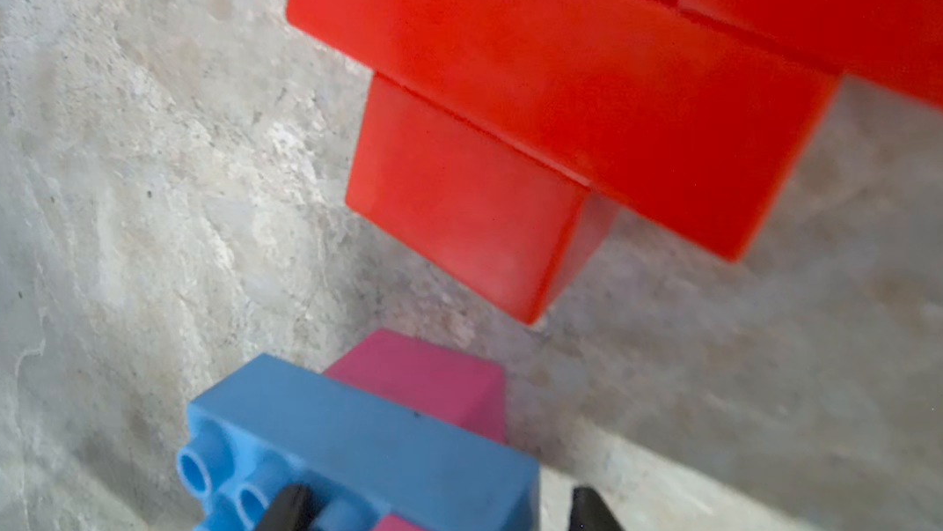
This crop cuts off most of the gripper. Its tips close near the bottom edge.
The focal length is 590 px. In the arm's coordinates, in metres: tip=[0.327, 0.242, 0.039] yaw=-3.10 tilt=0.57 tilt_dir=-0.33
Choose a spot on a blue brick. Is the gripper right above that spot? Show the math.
Blue brick: at (278, 427)
Spot straight below the gripper: (526, 422)
Error right in the picture ≈ -0.030 m
Error up in the picture ≈ 0.009 m
Picture right, in the arm's axes = (cos(yaw), sin(yaw)) = (cos(-3.10), sin(-3.10)) = (-0.999, -0.042)
Picture up, in the arm's axes = (-sin(yaw), cos(yaw)) = (0.042, -0.999)
Move = error right × picture right + error up × picture up = -0.030 × (-0.999, -0.042) + 0.009 × (0.042, -0.999) = (0.030, -0.008) m
Target = tip + move = (0.327, 0.242) + (0.030, -0.008) = (0.357, 0.234) m
Distance to move = √(0.030² + (-0.008)²) = 0.031 m
Lined up (within 0.02 m)? 0.031 ≥ 0.02, so no
